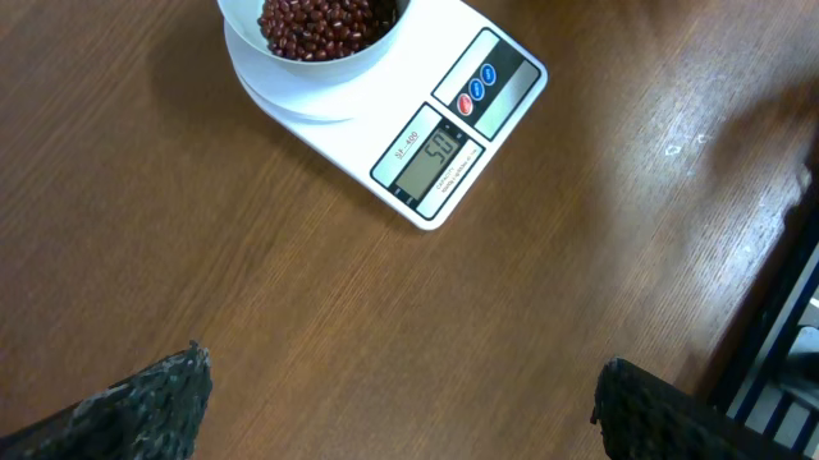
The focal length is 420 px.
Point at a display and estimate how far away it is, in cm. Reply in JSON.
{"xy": [433, 157], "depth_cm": 29.5}
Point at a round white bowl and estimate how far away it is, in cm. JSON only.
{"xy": [337, 70], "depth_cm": 25.0}
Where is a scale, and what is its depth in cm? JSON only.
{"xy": [411, 125], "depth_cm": 29.5}
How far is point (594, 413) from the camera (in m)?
0.29
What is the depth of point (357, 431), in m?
0.29
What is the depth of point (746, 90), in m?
0.32
